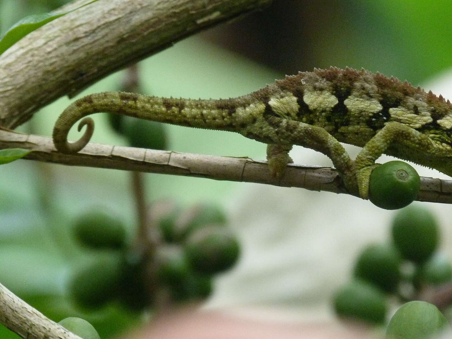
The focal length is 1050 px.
(1) How far off is the cluster of green berry seen at 170,265 from whoever took this picture? Report lengths in mm. Tell me briefly.
Solution: Close to 301 millimeters.
(2) The spot at 256,167 is it farther from camera than the spot at 48,256? Write 1 for yes and 0 for no.
Solution: 0
(3) Work out how far the spot at 8,64 is from the camera's viewpoint. Report lengths in mm. Tell me briefly.
Solution: Estimated at 253 millimeters.
(4) Distance of the spot at 390,103 relative to the cluster of green berry seen at 170,265? Report lengths in mm. Tell me briefly.
Solution: Roughly 80 millimeters in a straight line.
(5) How far does the camera sit from the spot at 390,103? Report lengths in mm. Tell me briefly.
Solution: Depth: 281 millimeters.
(6) If I drew a straight line from the spot at 256,167 to the spot at 48,256, how long would it be? Report lengths in mm. Tell me briefly.
Solution: About 179 millimeters apart.
